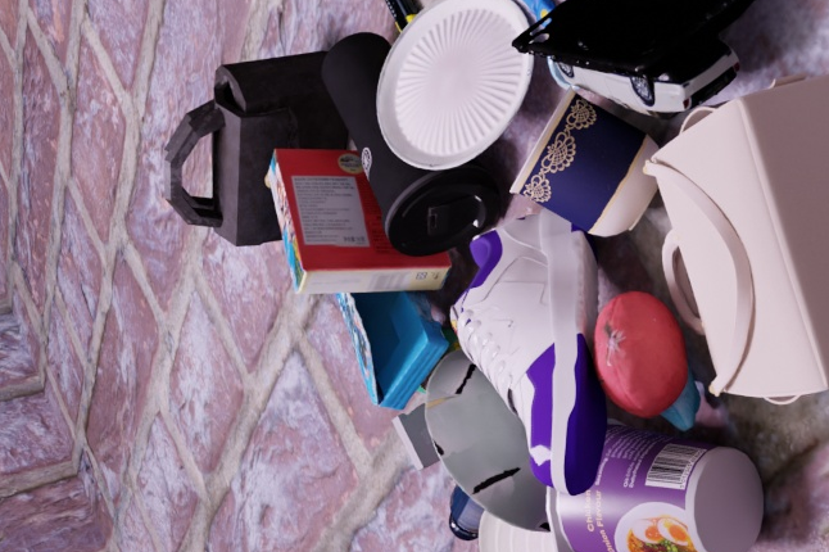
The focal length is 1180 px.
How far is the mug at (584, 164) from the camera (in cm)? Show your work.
Opposite edges: (537, 139), (651, 202)
True size across the view: about 9.5 cm
Size in pixels = sqrt((651 - 537)^2 + (202 - 139)^2) = 130 px
Distance from the camera = focal length * true size / size in pixels = 1180 * 9.5 / 130 = 86.2 cm
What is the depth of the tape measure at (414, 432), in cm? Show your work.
Opposite edges: (407, 410), (434, 464)
True size across the view: about 6.2 cm
Size in pixels = sqrt((434 - 407)^2 + (464 - 410)^2) = 60 px
Distance from the camera = focal length * true size / size in pixels = 1180 * 6.2 / 60 = 121.9 cm
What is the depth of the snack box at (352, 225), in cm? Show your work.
Opposite edges: (283, 253), (447, 253)
True size across the view: about 15.2 cm
Size in pixels = 447 - 283 = 164 px
Distance from the camera = focal length * true size / size in pixels = 1180 * 15.2 / 164 = 109.4 cm
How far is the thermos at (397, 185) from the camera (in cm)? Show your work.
Opposite edges: (365, 33), (454, 248)
True size across the view: about 21.1 cm
Size in pixels = sqrt((454 - 365)^2 + (248 - 33)^2) = 233 px
Distance from the camera = focal length * true size / size in pixels = 1180 * 21.1 / 233 = 106.9 cm
